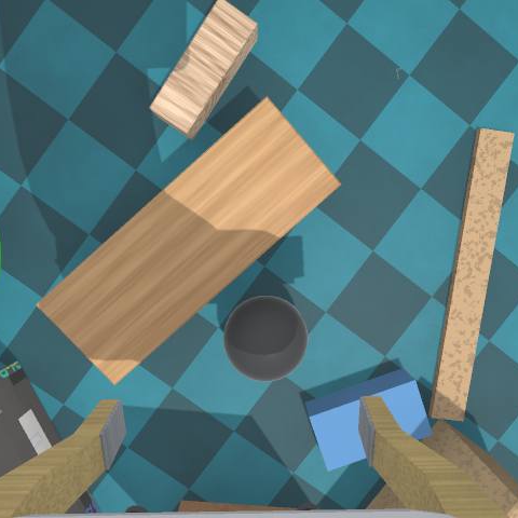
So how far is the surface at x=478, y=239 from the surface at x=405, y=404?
4 inches
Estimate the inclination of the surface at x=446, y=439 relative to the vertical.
0 degrees
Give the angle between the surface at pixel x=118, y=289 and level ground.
0 degrees
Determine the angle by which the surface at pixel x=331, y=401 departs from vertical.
0 degrees
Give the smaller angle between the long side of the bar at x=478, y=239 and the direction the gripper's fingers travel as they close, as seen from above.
82 degrees
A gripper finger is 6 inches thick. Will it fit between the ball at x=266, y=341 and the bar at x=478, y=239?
No
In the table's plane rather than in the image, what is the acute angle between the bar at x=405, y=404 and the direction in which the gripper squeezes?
18 degrees
